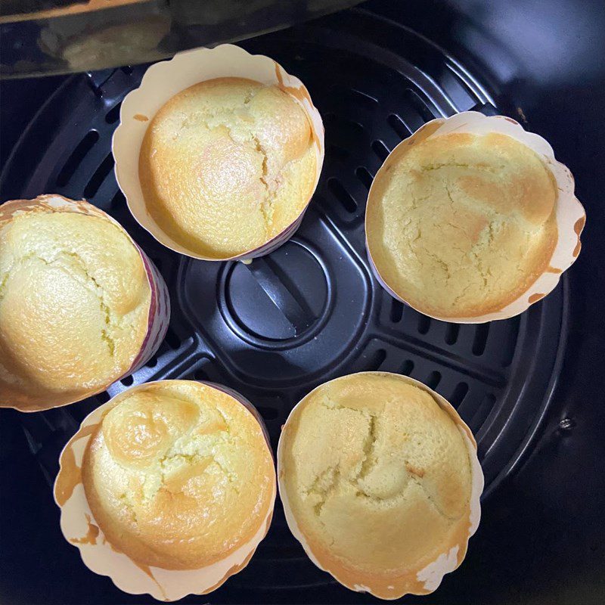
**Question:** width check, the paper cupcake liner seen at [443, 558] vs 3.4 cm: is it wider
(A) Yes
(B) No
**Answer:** A

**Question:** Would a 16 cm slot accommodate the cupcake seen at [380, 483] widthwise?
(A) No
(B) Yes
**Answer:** B

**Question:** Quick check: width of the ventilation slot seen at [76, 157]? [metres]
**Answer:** 0.004 m.

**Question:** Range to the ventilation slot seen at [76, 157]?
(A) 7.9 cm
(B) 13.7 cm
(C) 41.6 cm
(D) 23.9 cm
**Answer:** D

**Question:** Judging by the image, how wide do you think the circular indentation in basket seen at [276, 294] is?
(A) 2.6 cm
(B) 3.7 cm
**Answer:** B

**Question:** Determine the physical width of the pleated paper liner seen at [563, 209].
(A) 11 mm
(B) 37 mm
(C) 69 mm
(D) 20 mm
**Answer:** C

